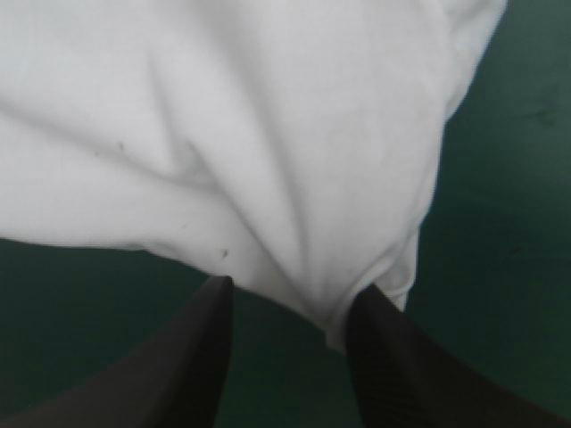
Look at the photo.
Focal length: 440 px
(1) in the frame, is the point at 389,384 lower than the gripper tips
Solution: Yep.
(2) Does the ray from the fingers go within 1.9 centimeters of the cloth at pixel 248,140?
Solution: Nope
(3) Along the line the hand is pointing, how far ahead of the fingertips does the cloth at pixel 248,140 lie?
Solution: Looks like 2.9 centimeters.
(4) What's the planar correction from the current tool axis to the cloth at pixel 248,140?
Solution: You'd move 1.2 centimeters to the left and 4.1 centimeters up.
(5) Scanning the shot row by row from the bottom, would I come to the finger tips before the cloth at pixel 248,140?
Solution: Yep.
